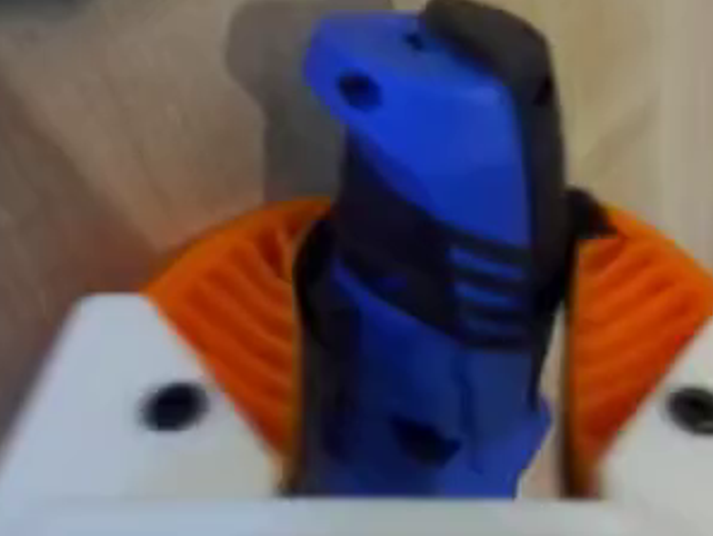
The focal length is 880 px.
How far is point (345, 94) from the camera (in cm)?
16.6
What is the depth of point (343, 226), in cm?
17.3
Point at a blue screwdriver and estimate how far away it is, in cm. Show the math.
Position in the image: (431, 216)
Endpoints: (305, 243), (573, 250)
Size in the image = √((573 − 305)² + (250 − 243)²) = 268 px
Actual size ≈ 5.4 cm
Depth = focal length × actual size / size in the image = 880 × 5.4 / 268 = 17.7 cm
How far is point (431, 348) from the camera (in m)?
0.172
